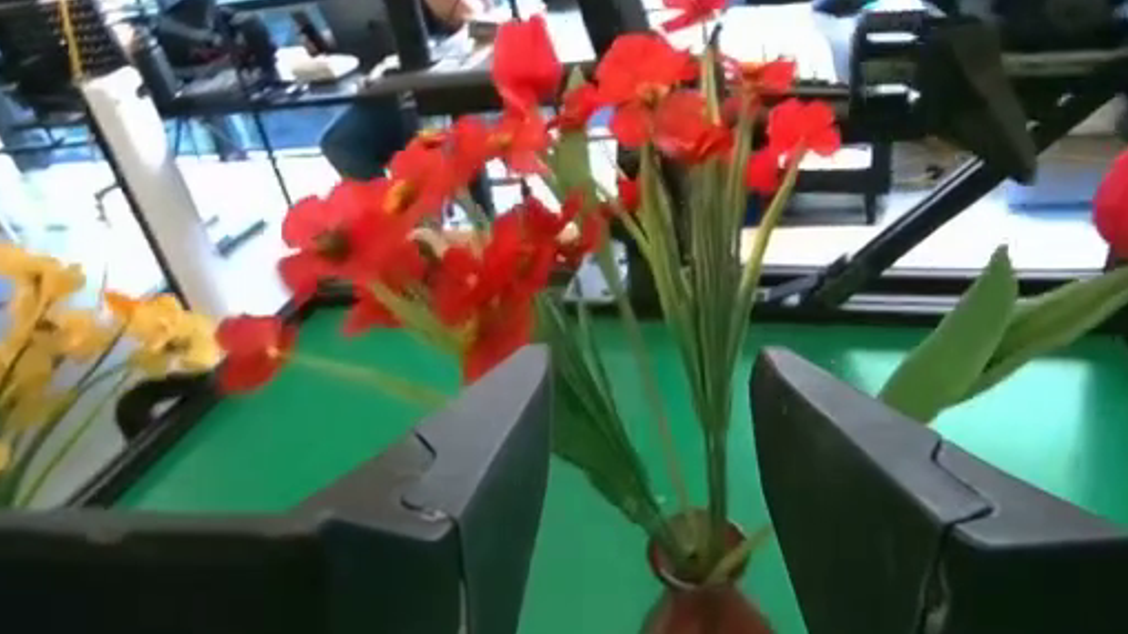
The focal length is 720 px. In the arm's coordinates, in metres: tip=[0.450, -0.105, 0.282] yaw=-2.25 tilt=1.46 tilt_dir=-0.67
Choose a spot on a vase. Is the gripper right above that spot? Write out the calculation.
Vase: at (703, 615)
Where the gripper would land: below the picture
Gap right in the picture ≈ 0.010 m
Gap up in the picture ≈ 0.113 m
Picture right, in the arm's axes = (cos(yaw), sin(yaw)) = (cos(-2.25), sin(-2.25)) = (-0.628, -0.778)
Picture up, in the arm's axes = (-sin(yaw), cos(yaw)) = (0.778, -0.628)
Move = gap right × picture right + gap up × picture up = 0.010 × (-0.628, -0.778) + 0.113 × (0.778, -0.628) = (0.082, -0.079) m
Goal = tip + move = (0.450, -0.105) + (0.082, -0.079) = (0.532, -0.184) m
Length of the move = √(0.082² + (-0.079)²) = 0.114 m
Lined up (within 0.02 m)? 0.114 ≥ 0.02, so no
